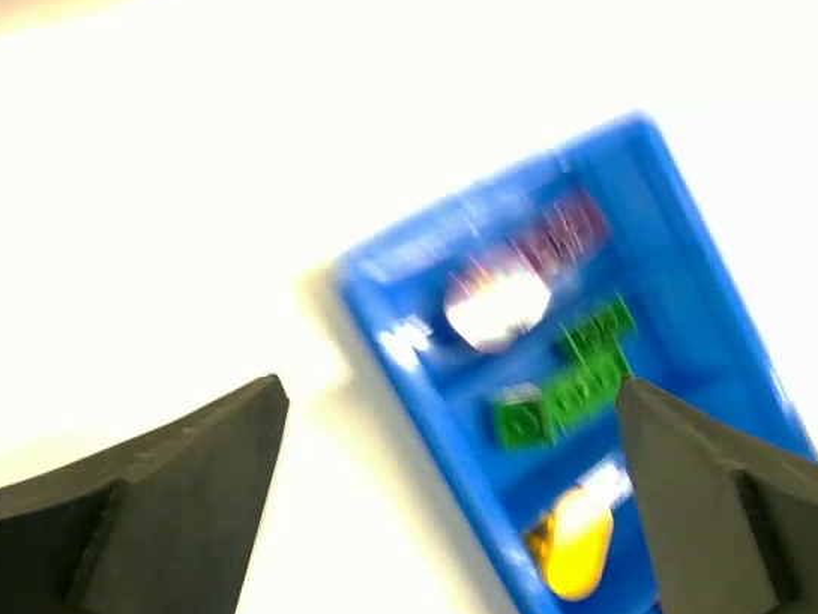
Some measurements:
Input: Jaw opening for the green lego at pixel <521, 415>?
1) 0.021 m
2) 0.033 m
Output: 2)
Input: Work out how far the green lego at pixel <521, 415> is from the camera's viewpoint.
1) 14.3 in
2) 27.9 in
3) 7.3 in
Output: 1)
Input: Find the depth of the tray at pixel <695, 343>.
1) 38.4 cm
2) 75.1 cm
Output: 1)
